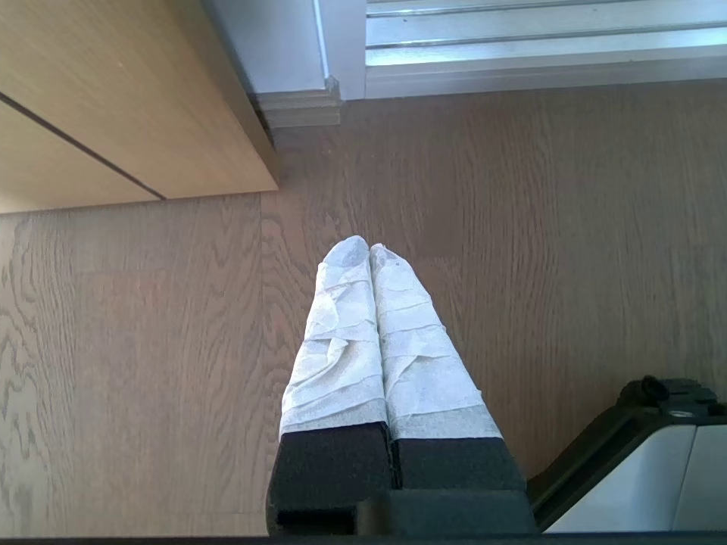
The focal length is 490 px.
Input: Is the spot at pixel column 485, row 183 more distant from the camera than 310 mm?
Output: yes
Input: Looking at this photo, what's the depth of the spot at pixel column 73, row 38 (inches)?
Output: ~11.3 in
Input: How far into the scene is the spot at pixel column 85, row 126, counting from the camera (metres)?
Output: ~0.400 m
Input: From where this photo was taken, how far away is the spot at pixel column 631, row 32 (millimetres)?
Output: ~621 mm
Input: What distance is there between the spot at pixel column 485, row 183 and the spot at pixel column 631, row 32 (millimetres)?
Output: ~236 mm
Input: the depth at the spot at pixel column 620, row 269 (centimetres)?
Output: ~66.6 cm
